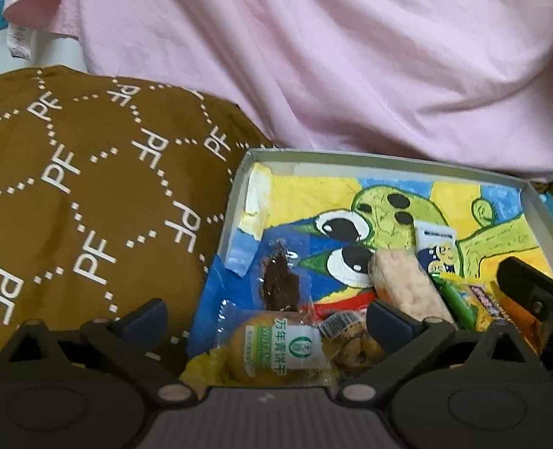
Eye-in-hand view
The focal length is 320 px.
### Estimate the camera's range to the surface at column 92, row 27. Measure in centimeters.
26.7 cm.

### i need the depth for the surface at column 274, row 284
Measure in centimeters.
24.0 cm.

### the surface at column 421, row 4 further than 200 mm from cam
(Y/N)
Y.

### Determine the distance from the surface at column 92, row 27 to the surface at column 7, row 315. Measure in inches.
12.6 in.

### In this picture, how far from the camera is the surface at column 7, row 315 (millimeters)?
143 mm.

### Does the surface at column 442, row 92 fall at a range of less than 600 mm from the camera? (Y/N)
Y.

